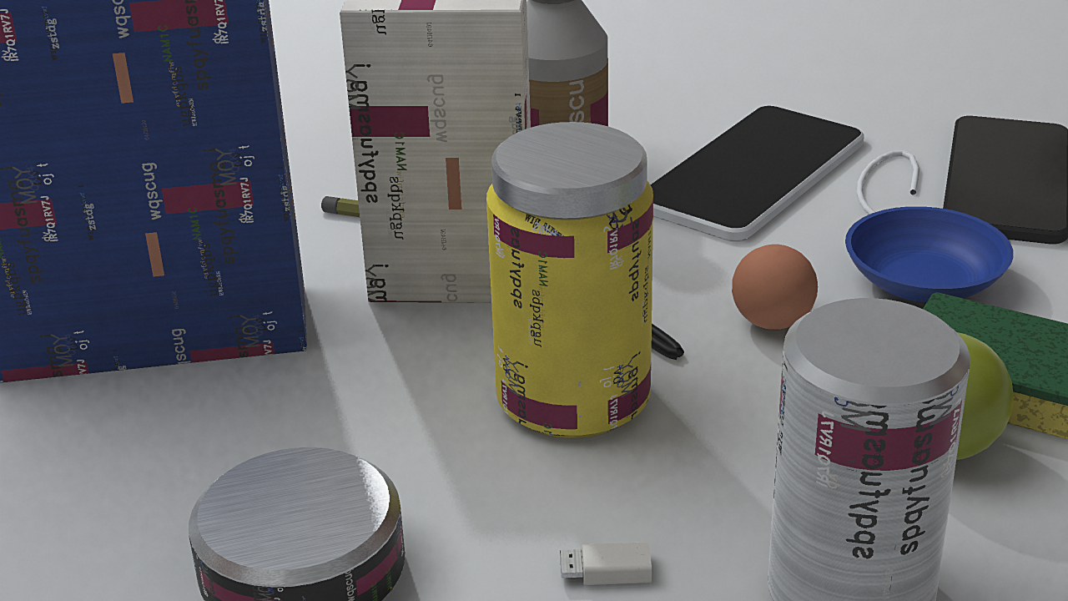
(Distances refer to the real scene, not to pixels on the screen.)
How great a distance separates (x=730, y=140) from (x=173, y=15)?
0.39m

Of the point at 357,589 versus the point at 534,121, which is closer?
the point at 357,589

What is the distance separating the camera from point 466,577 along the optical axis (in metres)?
0.65

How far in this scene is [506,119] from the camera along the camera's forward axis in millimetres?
766

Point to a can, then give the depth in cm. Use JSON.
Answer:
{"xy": [865, 452], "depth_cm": 55.2}

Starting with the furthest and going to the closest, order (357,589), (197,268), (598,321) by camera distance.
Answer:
(197,268) → (598,321) → (357,589)

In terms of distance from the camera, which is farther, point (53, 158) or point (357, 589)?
point (53, 158)

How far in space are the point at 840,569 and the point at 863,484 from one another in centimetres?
4.2

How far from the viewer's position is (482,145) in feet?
2.54

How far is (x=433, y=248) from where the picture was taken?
808 millimetres

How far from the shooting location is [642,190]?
676 mm

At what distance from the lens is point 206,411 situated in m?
0.75

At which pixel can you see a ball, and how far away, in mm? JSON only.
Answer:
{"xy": [774, 286], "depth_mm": 768}

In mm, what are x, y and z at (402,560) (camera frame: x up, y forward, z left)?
(-106, 642, 54)

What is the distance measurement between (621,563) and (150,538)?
0.20 m

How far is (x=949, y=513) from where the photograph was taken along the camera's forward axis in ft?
2.20

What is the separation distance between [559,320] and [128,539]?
0.21m

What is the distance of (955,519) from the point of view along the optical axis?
0.67 m

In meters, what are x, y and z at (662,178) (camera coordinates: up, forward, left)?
(0.072, 0.920, -0.075)
